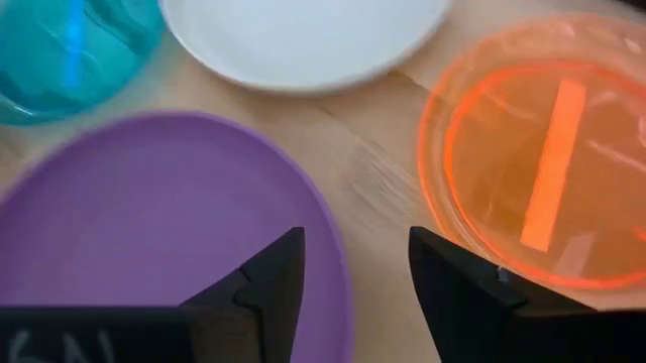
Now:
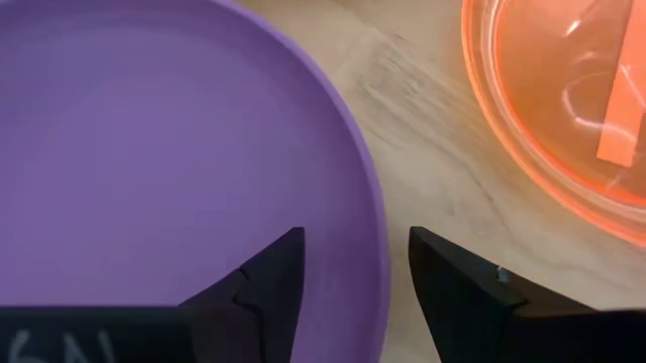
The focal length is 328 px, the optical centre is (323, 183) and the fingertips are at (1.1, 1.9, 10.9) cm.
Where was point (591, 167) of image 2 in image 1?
[518, 249]
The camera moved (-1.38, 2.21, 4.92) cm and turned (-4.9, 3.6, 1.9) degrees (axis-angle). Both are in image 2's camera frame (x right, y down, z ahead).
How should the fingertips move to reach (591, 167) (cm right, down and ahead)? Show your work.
Match in image 1: (518, 249)
Lens distortion: small
Corrected for the turn = (518, 249) rotated by (4.9, -3.6, -1.9) degrees = (490, 213)
Disparity in x = 490 − 591 = -101 px
Pixels from centre = 490 − 323 = 167 px
Depth = (focal length × move right − pixels from centre × move ahead) ÷ disparity = (328 × (-1.38) − 167 × 4.92) ÷ (-101) = (-452.64 − 821.64) ÷ (-101) = -1274.28 ÷ (-101) = 12.6 cm
Right of the camera = (x − centre x) × depth ÷ focal length = (591 − 323) × 12.6 ÷ 328 = 10.3 cm
Down from the camera = (y − centre y) × depth ÷ focal length = (167 − 183) × 12.6 ÷ 328 = -0.6 cm
Offset = (right, down, depth) − fingertips = (10.3, -0.6, 12.6) − (1.1, 1.9, 10.9) = (9.2, -2.5, 1.7) cm
Is that point where the fingertips would close? no
